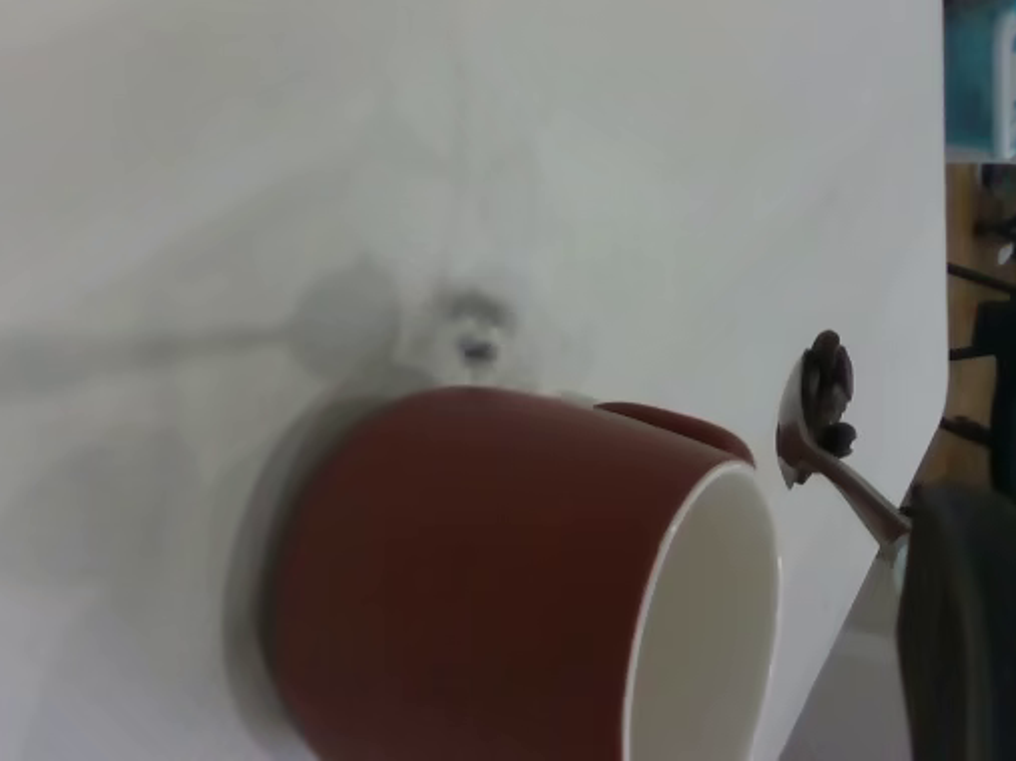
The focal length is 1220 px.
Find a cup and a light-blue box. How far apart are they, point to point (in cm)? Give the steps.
Cup: pixel (503, 583), depth ≈ 22.6 cm
Light-blue box: pixel (992, 71), depth ≈ 138.7 cm
Offset across the image ≈ 57.0 cm
Depth offset = 138.7 − 22.6 = 116.1 cm
Straight-line distance = √(offset across the image² + depth offset²) = √(57.0² + 116.1²) = 129.3 cm
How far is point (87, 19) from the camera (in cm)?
21.0
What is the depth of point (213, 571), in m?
0.247
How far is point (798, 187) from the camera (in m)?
0.518
